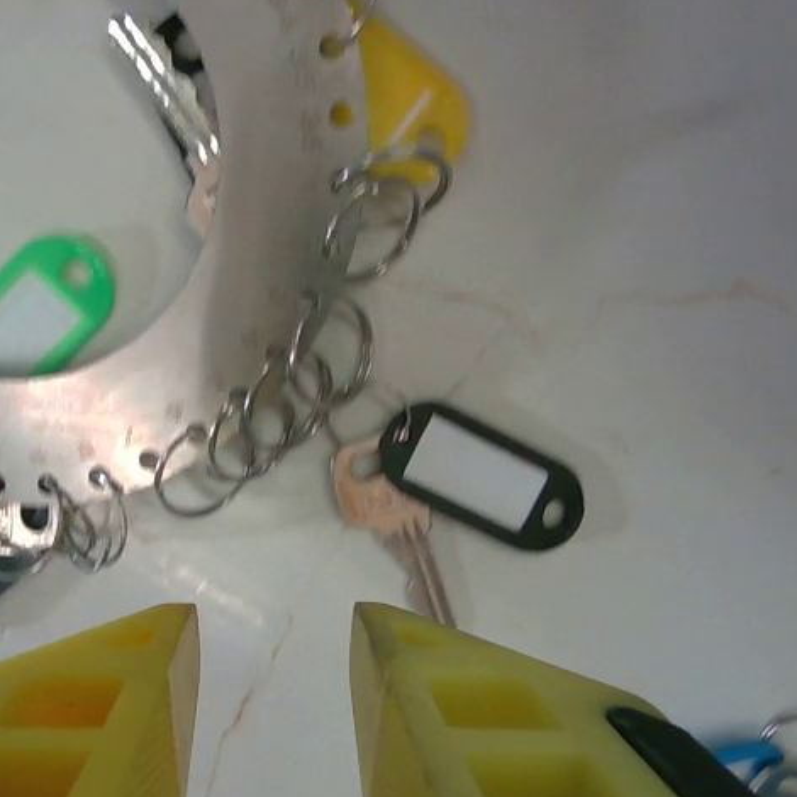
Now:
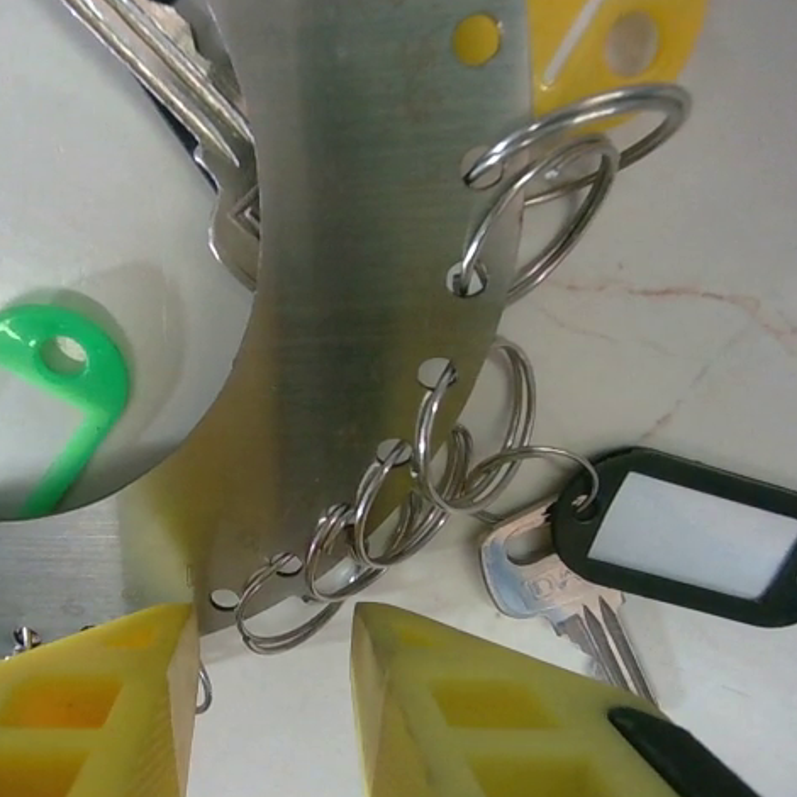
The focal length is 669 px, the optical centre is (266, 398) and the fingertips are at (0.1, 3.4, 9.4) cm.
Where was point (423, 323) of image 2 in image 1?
[302, 270]
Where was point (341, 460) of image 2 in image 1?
[243, 357]
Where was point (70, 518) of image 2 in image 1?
[52, 382]
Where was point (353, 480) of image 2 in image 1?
[249, 373]
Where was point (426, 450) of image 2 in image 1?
[294, 357]
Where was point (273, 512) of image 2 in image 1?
[194, 392]
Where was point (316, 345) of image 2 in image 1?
[237, 274]
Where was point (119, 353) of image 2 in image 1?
[111, 280]
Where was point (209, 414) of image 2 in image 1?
[163, 315]
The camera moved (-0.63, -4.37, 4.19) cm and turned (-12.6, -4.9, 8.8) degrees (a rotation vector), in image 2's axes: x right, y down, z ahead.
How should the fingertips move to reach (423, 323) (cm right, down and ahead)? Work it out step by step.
In image 1: (302, 270)
Lens distortion: small
With the camera's turn undone = (302, 270) rotated by (12.6, 4.9, -8.8) degrees = (331, 98)
Shift in y = 98 - 323 = -225 px
Pixels from centre = 98 - 398 = -300 px
Depth = (focal length × move down - pixels from centre × move ahead) / shift = (669 × (-4.37) - (-300) × 4.19) / (-225) = (-2923.53 - (-1257)) / (-225) = -1666.53 / (-225) = 7.4 cm
Right of the camera = (x - centre x) × depth / focal length = (423 - 266) × 7.4 / 669 = 1.7 cm
Down from the camera = (y - centre y) × depth / focal length = (323 - 398) × 7.4 / 669 = -0.8 cm
Offset = (right, down, depth) - fingertips = (1.7, -0.8, 7.4) - (0.1, 3.4, 9.4) = (1.6, -4.2, -2.0) cm
Between the fingers? no
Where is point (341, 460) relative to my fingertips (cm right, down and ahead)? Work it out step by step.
In image 1: (243, 357)
Lens distortion: small
With the camera's turn undone = (243, 357) rotated by (12.6, 4.9, -8.8) degrees = (283, 205)
Shift in y = 205 - 460 = -255 px
Pixels from centre = 205 - 398 = -193 px
Depth = (focal length × move down - pixels from centre × move ahead) / shift = (669 × (-4.37) - (-193) × 4.19) / (-255) = (-2923.53 - (-808.67)) / (-255) = -2114.86 / (-255) = 8.3 cm
Right of the camera = (x - centre x) × depth / focal length = (341 - 266) × 8.3 / 669 = 0.9 cm
Down from the camera = (y - centre y) × depth / focal length = (460 - 398) × 8.3 / 669 = 0.8 cm
Offset = (right, down, depth) - fingertips = (0.9, 0.8, 8.3) - (0.1, 3.4, 9.4) = (0.8, -2.6, -1.1) cm
Between the fingers? no
